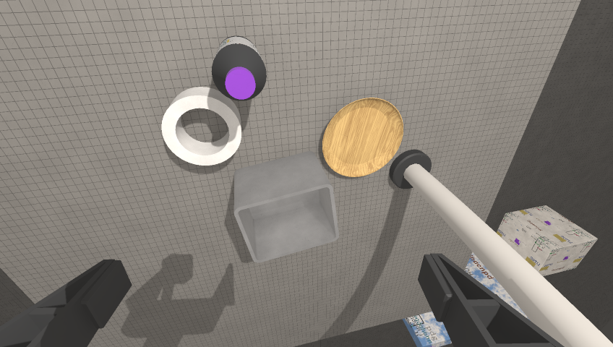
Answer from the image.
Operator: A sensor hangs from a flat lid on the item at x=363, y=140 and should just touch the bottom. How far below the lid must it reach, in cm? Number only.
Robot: 1.3
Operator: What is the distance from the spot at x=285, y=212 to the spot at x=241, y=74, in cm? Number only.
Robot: 35.4
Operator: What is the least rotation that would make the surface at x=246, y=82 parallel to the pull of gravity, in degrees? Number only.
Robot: 90
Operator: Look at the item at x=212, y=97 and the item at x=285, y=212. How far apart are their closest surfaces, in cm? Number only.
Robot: 4.8
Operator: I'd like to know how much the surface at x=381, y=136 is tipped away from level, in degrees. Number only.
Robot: 0
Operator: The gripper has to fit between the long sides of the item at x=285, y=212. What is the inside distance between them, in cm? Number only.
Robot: 11.9
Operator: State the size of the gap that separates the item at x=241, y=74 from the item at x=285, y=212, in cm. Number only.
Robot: 15.3
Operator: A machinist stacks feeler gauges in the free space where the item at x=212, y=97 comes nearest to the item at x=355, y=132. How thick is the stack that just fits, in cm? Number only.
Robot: 14.5
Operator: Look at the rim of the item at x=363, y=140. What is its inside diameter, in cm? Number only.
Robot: 16.0
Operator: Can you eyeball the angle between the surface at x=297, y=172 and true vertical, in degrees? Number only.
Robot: 0
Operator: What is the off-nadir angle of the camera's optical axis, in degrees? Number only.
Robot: 34
